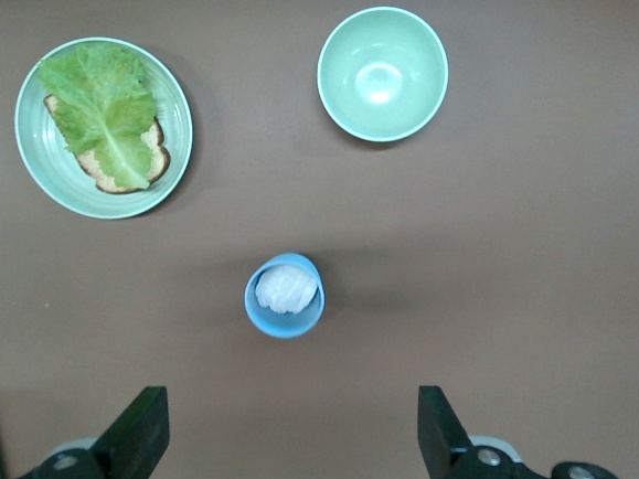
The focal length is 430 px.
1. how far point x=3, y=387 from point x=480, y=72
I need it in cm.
71.2
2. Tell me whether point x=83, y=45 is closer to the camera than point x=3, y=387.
yes
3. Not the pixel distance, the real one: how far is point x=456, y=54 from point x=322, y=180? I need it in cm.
21.0
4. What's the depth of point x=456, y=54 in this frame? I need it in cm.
48.5
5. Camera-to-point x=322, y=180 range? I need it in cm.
50.9
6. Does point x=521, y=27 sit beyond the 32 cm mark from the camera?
yes
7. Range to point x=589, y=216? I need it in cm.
51.2
